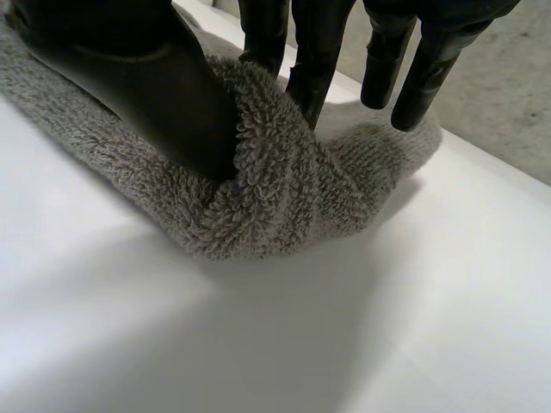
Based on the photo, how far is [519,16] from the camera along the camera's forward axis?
498mm

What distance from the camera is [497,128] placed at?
1.774 feet

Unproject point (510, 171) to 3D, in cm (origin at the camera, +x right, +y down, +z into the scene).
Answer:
(36.2, -4.9, 51.1)

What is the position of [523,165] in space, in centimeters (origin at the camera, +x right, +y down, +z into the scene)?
(39.3, -6.0, 52.5)

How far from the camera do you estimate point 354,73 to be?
68.3 centimetres

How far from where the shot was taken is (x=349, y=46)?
0.68 metres

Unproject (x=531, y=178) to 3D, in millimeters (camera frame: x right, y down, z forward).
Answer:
(396, -39, 514)

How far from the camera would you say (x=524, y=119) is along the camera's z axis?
515mm

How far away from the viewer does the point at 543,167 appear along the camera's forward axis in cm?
51.0

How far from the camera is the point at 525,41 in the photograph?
0.50 metres

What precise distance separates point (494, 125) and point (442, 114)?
8.2 centimetres

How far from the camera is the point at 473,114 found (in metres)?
0.56

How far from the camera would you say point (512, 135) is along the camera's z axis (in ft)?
1.74
